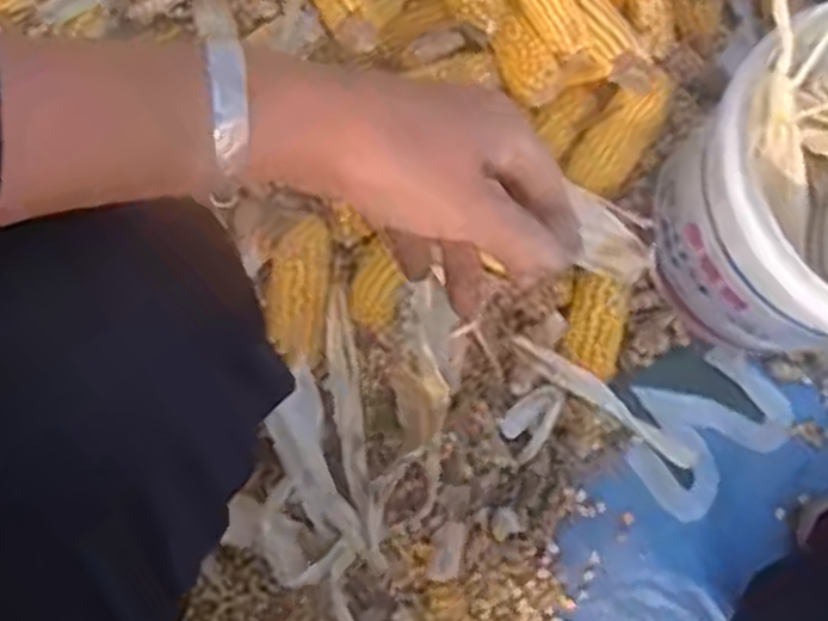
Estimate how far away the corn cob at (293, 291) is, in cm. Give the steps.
Endpoints: (310, 213), (290, 366)
Physical span ≈ 13.3 cm
Span in the image = √((310 - 290)² + (366 - 213)²) = 154 px
Focal length ≈ 960 px
Distance = focal length × physical span / span in the image = 960 × 13.3 / 154 = 82.9 cm
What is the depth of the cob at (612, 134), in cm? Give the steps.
Endpoints: (665, 74), (580, 188)
Physical span ≈ 13.3 cm
Span in the image = √((665 - 580)² + (188 - 74)²) = 142 px
Distance = focal length × physical span / span in the image = 960 × 13.3 / 142 = 89.9 cm
